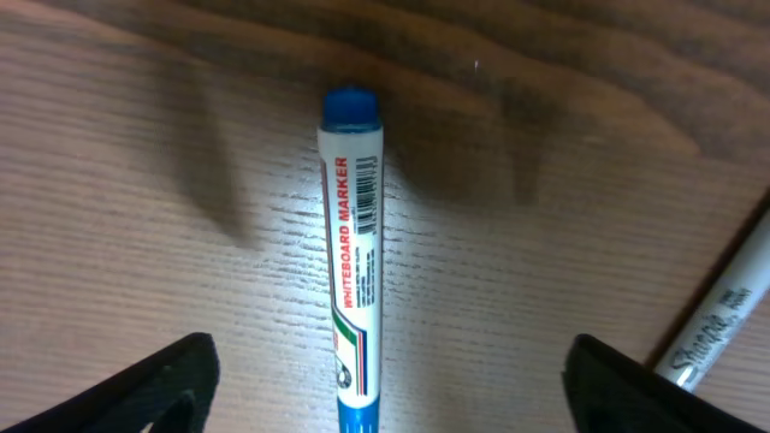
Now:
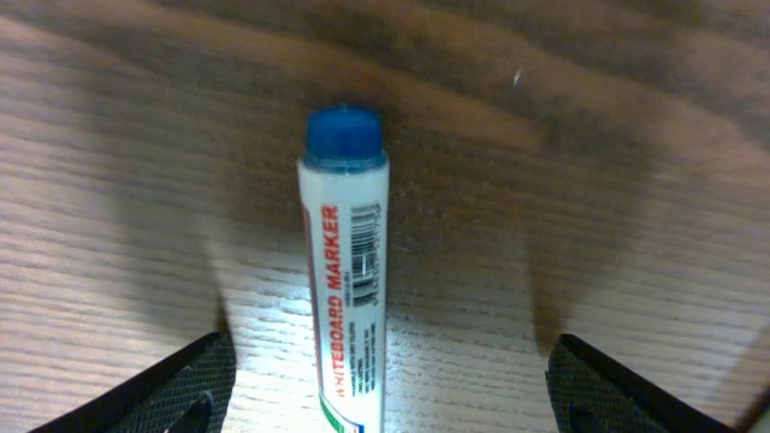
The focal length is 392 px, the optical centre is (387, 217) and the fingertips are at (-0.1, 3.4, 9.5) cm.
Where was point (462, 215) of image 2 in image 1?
[438, 170]
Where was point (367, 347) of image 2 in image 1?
[368, 267]
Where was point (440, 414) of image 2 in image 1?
[427, 332]
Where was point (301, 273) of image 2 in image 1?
[317, 216]
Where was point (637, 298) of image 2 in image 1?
[575, 236]
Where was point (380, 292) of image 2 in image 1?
[377, 225]
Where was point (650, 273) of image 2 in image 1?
[585, 216]
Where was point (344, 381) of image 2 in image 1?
[352, 294]
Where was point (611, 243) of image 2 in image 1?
[555, 192]
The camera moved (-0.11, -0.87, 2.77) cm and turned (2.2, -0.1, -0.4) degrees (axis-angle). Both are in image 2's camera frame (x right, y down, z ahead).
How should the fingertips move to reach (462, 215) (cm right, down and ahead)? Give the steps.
In image 1: (438, 170)
Lens distortion: small
Without the rotation = (438, 170) rotated by (-2.2, 0.1, 0.4) degrees = (439, 186)
Parallax in y = 186 - 215 = -29 px
Pixels from centre = 186 - 217 = -31 px
Depth = (focal length * move down - pixels from centre * move ahead) / parallax = (392 * (-0.87) - (-31) * 2.77) / (-29) = (-341.04 - (-85.87)) / (-29) = -255.17 / (-29) = 8.8 cm
Right of the camera = (x - centre x) * depth / focal length = (462 - 387) * 8.8 / 392 = 1.7 cm
Down from the camera = (y - centre y) * depth / focal length = (215 - 217) * 8.8 / 392 = 0.0 cm
Offset = (right, down, depth) - fingertips = (1.7, 0.0, 8.8) - (-0.1, 3.4, 9.5) = (1.8, -3.4, -0.7) cm
Would the fingertips close on that exact spot? no
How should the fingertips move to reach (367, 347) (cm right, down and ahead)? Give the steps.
In image 1: (368, 267)
Lens distortion: small
Without the rotation = (368, 267) rotated by (-2.2, 0.1, 0.4) degrees = (368, 282)
Parallax in y = 282 - 347 = -65 px
Pixels from centre = 282 - 217 = 65 px
Depth = (focal length * move down - pixels from centre * move ahead) / parallax = (392 * (-0.87) - 65 * 2.77) / (-65) = (-341.04 - 180.05) / (-65) = -521.09 / (-65) = 8.0 cm
Right of the camera = (x - centre x) * depth / focal length = (367 - 387) * 8.0 / 392 = -0.4 cm
Down from the camera = (y - centre y) * depth / focal length = (347 - 217) * 8.0 / 392 = 2.7 cm
Offset = (right, down, depth) - fingertips = (-0.4, 2.7, 8.0) - (-0.1, 3.4, 9.5) = (-0.3, -0.7, -1.5) cm
Would the fingertips close on that exact spot? maybe
